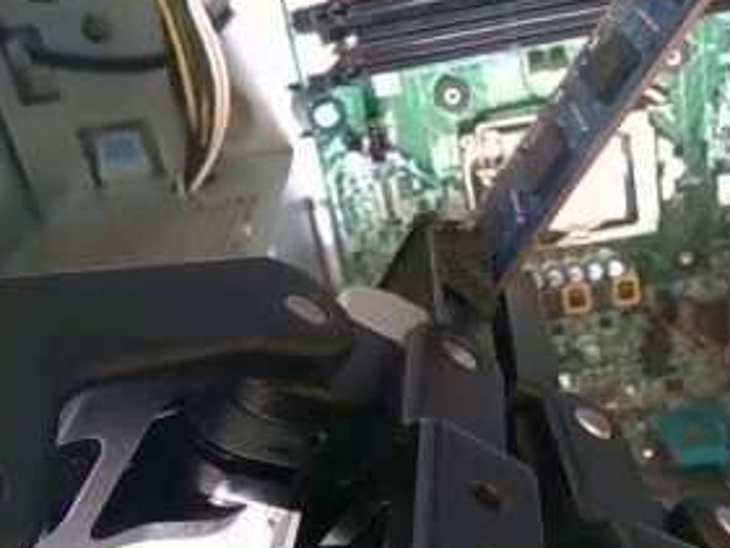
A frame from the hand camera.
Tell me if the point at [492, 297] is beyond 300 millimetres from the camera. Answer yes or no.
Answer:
No.
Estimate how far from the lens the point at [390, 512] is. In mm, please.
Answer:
90
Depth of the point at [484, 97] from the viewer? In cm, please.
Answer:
35.2
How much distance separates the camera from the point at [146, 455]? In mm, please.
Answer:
104
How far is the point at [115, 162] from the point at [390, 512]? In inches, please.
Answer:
12.1
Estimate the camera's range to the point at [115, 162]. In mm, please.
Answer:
379
